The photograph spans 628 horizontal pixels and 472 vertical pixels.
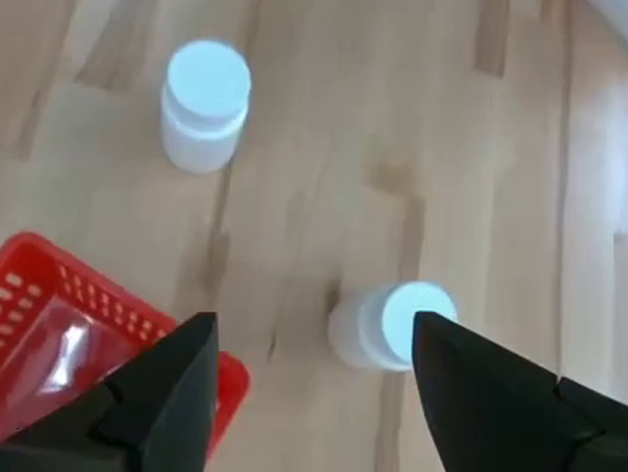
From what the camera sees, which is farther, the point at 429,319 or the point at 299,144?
the point at 299,144

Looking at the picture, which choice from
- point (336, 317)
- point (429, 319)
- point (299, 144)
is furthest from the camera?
point (299, 144)

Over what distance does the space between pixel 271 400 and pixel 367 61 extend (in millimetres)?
210

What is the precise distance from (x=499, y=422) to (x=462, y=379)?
11 mm

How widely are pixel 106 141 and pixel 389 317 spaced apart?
0.573 feet

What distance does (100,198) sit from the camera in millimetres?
271

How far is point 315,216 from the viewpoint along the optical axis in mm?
302

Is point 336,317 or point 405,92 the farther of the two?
point 405,92

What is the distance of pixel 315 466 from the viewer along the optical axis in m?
0.272

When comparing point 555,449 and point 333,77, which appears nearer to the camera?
point 555,449

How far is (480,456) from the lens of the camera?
0.081m

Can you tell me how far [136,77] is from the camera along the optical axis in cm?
29.1

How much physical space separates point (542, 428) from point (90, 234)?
24.7cm

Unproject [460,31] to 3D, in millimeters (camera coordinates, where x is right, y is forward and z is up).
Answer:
(96, 356, 133)

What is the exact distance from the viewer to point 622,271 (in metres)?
0.349

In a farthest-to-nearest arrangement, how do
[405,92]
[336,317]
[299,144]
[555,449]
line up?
[405,92] → [299,144] → [336,317] → [555,449]

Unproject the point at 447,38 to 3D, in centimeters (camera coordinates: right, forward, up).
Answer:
(8.6, 35.2, 12.8)

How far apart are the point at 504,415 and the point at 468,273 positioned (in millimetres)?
254

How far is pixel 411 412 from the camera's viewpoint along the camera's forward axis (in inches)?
11.50

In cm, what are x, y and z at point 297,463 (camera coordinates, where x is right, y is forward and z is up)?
(-0.9, 27.0, -11.7)

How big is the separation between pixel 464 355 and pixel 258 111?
244 millimetres

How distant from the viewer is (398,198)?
31.8 cm

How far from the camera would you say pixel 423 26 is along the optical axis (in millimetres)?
349
